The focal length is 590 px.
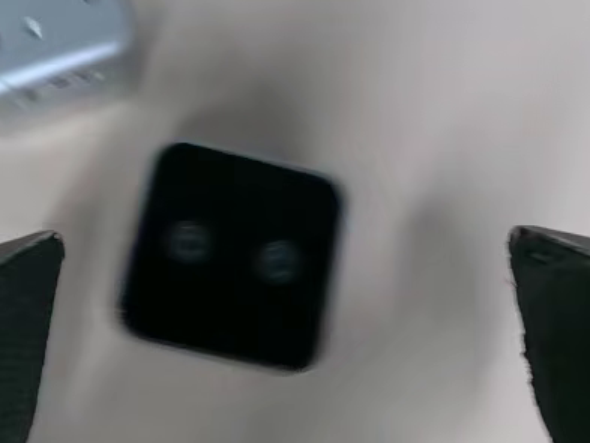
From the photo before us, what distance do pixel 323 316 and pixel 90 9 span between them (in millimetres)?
82

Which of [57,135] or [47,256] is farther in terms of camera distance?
[57,135]

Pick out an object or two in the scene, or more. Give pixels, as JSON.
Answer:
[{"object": "pale beige bench", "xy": [475, 29]}]

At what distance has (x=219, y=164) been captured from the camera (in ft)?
0.393

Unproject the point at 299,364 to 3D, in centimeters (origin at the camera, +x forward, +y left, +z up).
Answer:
(10.8, 0.0, -2.6)

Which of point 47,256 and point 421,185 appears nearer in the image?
point 47,256

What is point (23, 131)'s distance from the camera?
13.2 cm

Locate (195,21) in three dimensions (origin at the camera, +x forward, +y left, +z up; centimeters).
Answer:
(14.8, 2.5, 5.1)

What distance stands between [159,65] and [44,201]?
44 mm

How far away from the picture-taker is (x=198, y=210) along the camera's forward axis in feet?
0.380

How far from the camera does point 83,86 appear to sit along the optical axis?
12.7 cm

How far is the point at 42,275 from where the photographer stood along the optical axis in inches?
3.45

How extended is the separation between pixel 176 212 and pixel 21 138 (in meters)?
0.048

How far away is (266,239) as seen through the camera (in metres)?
0.116

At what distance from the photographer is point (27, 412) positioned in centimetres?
8.0

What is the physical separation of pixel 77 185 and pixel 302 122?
2.23 inches

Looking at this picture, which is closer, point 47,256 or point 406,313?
point 47,256

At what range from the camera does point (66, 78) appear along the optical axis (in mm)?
123
